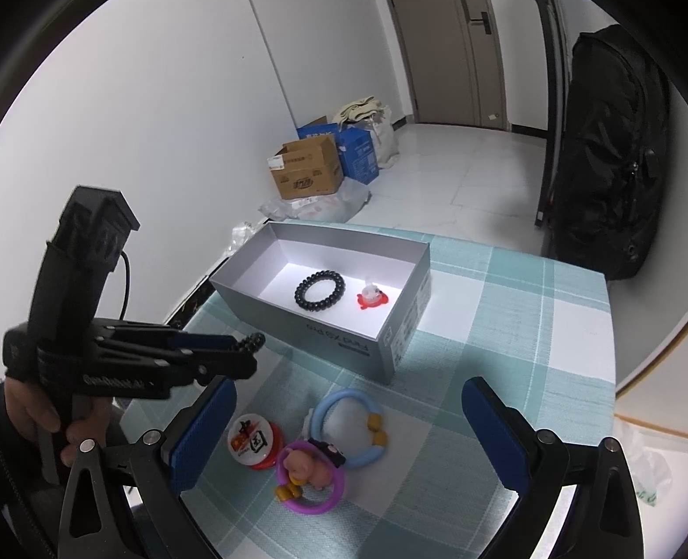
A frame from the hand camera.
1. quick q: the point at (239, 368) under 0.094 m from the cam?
No.
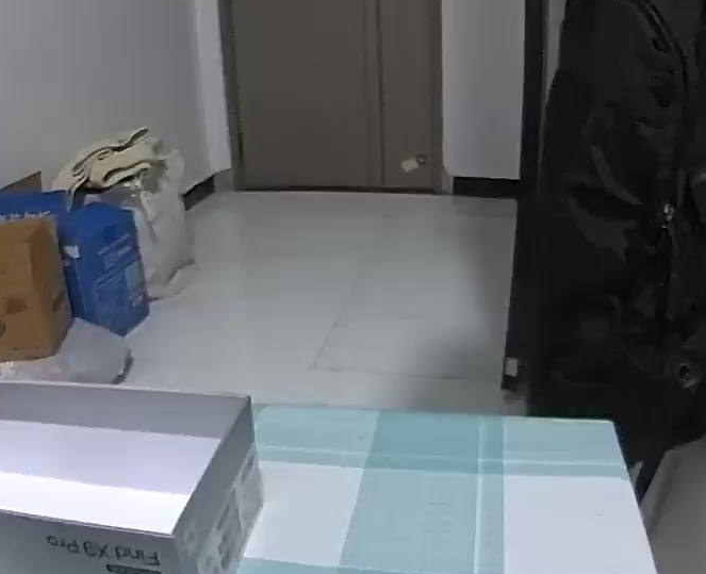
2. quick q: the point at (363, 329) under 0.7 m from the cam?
No.
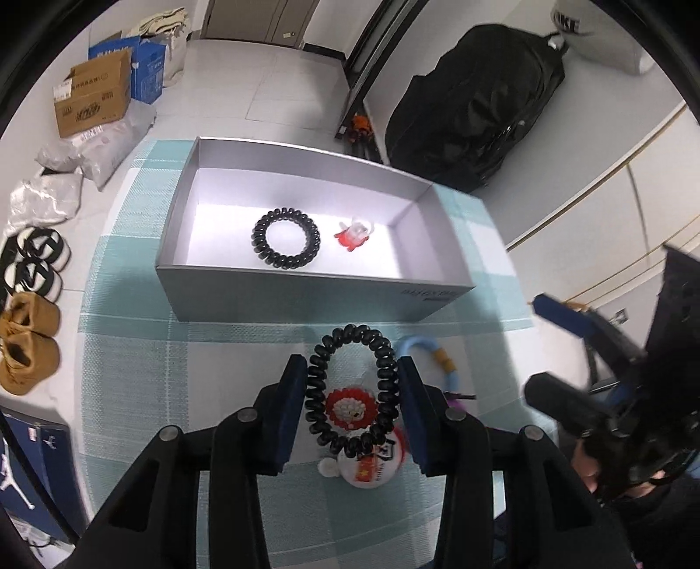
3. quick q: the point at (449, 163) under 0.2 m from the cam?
No.
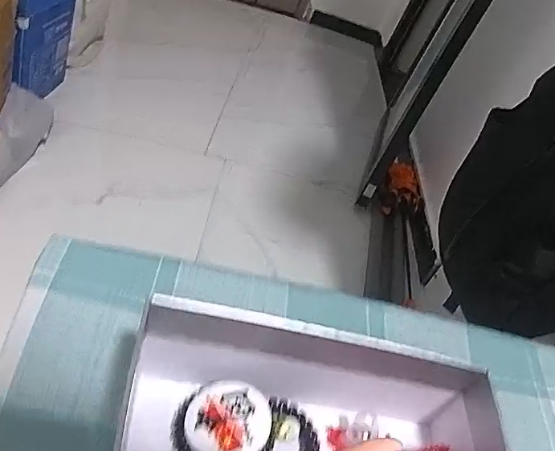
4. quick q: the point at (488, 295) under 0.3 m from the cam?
No.
